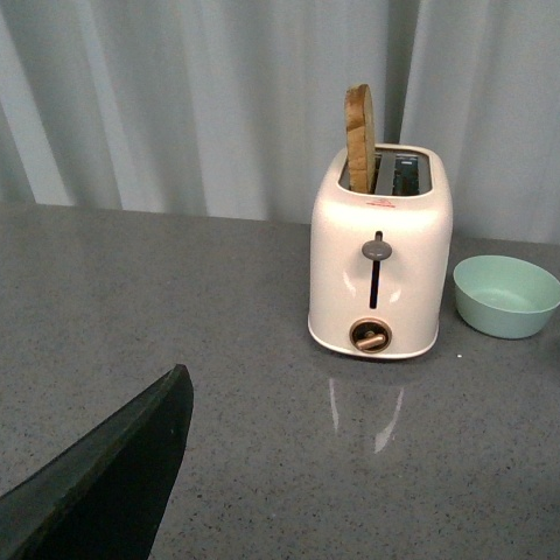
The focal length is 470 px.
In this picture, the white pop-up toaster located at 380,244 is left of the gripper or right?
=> right
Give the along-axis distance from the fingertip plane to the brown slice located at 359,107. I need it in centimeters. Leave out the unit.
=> 36.0
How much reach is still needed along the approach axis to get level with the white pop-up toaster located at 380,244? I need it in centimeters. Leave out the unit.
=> 26.0
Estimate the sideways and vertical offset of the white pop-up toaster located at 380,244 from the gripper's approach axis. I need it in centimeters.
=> right: 3.0 / down: 8.7
